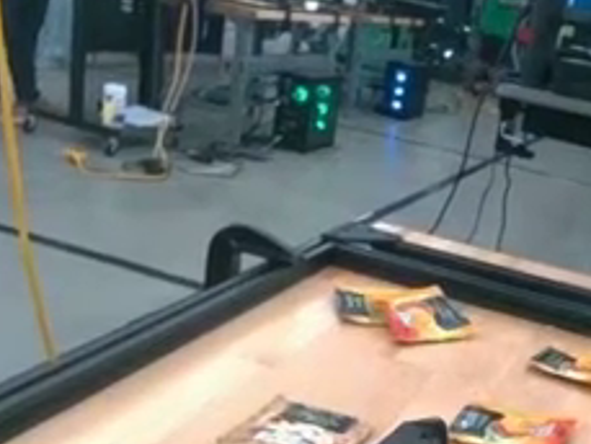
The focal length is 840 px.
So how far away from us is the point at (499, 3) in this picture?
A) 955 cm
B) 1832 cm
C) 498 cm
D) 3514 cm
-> C
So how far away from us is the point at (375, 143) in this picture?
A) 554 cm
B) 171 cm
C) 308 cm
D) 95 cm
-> A
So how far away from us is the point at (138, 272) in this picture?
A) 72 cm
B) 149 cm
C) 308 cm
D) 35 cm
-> C
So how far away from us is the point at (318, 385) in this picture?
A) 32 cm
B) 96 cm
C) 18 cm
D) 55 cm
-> D
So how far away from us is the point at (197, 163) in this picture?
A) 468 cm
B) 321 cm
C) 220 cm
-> A
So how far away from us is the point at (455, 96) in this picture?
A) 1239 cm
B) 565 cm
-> B
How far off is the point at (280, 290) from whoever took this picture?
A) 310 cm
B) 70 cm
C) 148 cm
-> B
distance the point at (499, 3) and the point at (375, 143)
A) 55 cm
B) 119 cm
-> B
